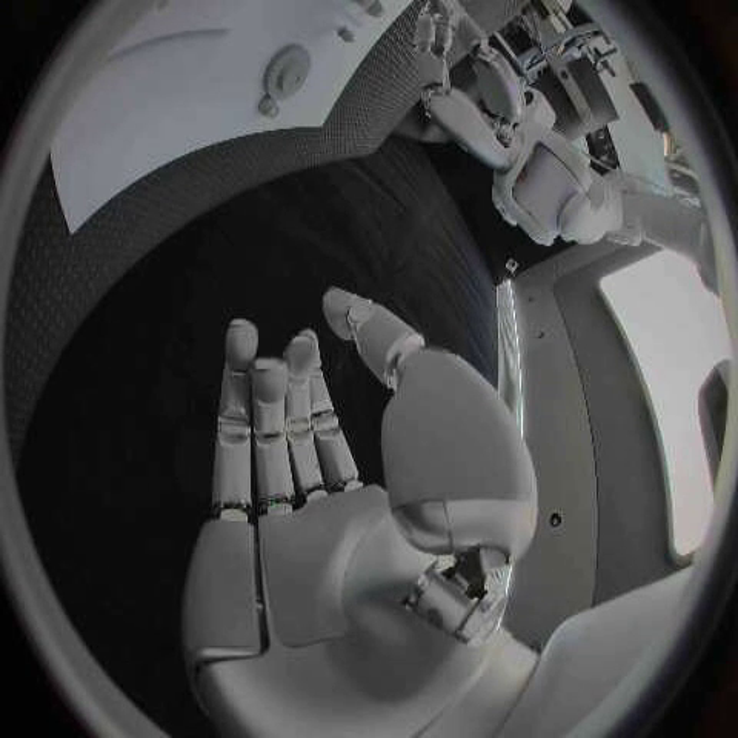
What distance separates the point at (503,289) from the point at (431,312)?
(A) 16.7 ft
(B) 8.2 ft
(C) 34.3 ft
B

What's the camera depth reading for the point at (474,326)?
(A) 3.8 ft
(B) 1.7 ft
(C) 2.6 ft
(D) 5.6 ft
D

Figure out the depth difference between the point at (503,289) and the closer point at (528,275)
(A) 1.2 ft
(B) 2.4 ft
A

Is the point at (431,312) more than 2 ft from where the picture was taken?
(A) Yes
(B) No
A

